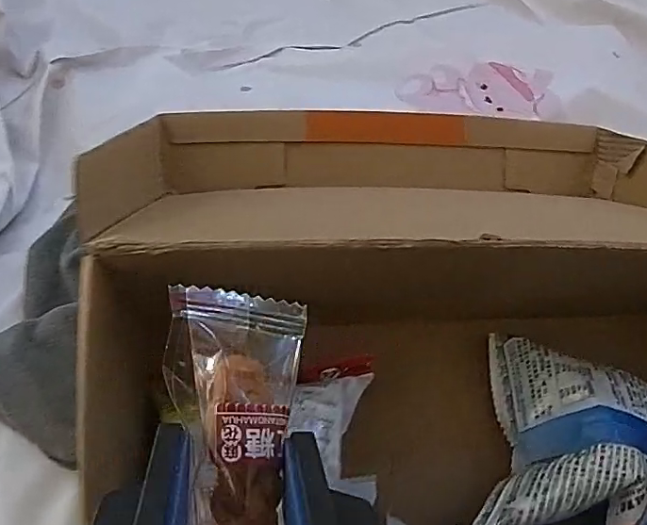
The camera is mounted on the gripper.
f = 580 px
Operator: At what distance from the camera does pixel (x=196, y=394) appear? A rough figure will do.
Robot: It's about 12 cm away.
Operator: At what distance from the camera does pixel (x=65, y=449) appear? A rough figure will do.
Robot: It's about 25 cm away.
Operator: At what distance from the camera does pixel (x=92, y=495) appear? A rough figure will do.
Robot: It's about 14 cm away.
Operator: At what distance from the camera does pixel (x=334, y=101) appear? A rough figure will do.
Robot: It's about 49 cm away.
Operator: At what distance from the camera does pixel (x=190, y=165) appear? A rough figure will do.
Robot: It's about 33 cm away.
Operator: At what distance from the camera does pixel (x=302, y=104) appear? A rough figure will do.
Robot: It's about 48 cm away.
